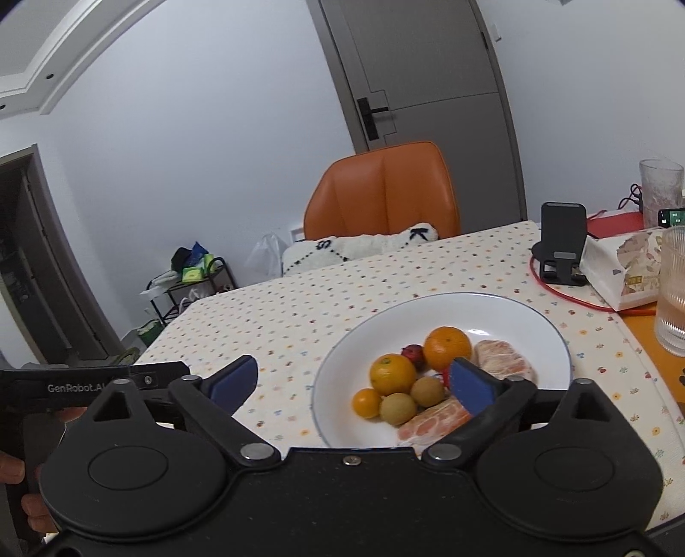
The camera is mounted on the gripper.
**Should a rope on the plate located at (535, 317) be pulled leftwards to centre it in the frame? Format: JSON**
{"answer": "yes"}

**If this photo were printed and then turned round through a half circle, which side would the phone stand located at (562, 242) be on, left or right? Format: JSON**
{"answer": "left"}

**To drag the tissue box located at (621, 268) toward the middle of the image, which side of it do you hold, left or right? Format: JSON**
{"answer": "left"}

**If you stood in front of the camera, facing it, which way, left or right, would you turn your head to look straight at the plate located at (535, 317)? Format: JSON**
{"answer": "left"}

